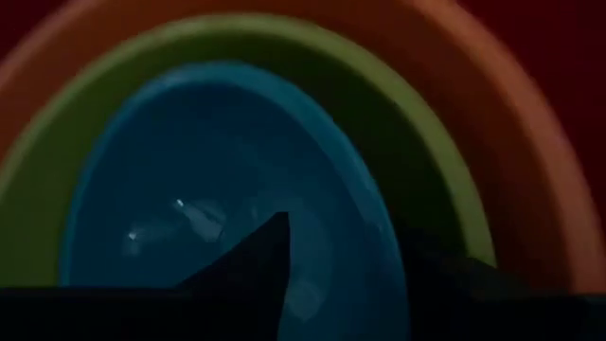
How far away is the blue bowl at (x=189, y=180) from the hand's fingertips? 0.072 m, roughly.
